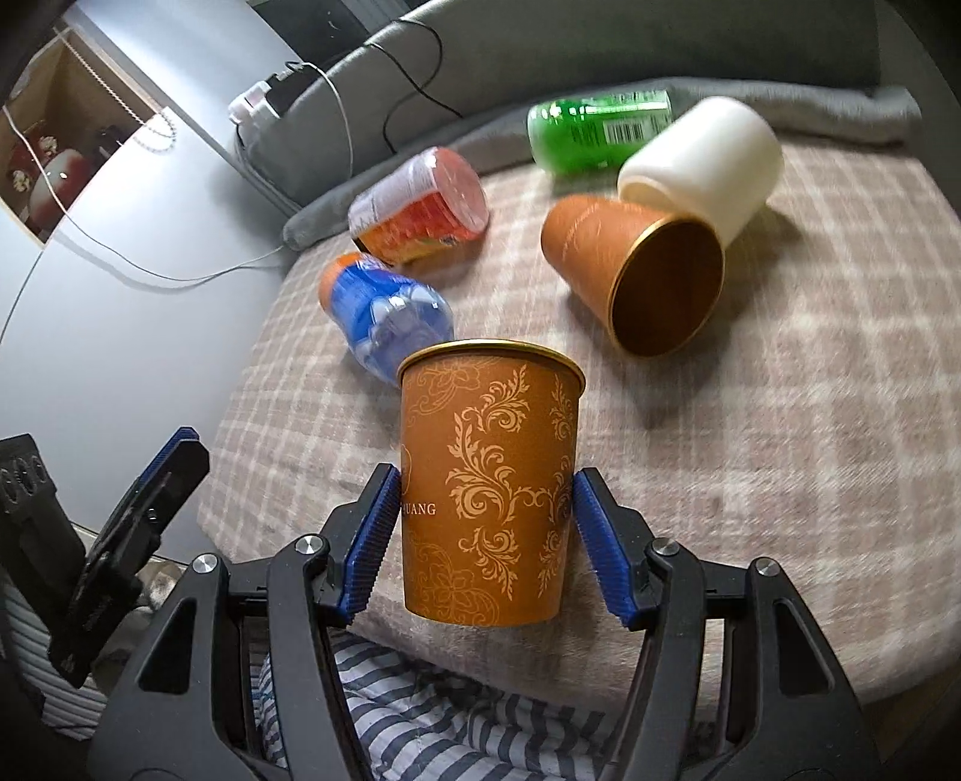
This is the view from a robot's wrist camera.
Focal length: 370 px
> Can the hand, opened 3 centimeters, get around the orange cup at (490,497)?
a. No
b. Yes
a. No
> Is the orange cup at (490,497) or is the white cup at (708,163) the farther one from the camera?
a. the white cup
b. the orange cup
a. the white cup
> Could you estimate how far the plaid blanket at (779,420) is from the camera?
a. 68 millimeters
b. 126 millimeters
b. 126 millimeters
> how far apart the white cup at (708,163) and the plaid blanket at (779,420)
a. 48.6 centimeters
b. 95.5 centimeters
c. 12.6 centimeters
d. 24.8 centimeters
c. 12.6 centimeters
